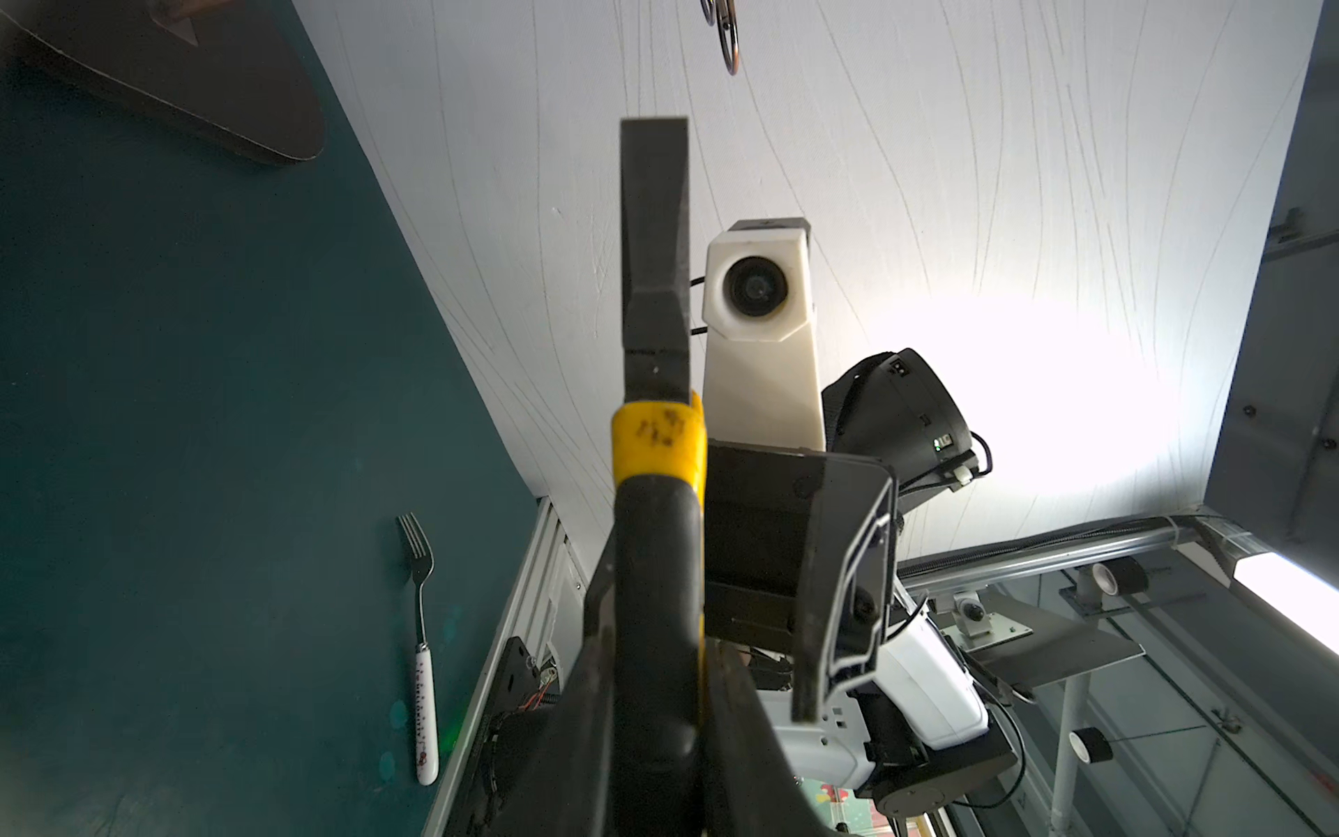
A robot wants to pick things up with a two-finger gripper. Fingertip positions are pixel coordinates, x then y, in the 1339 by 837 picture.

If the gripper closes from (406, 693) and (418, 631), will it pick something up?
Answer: No

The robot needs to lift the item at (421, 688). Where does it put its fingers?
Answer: [[386, 667], [435, 656]]

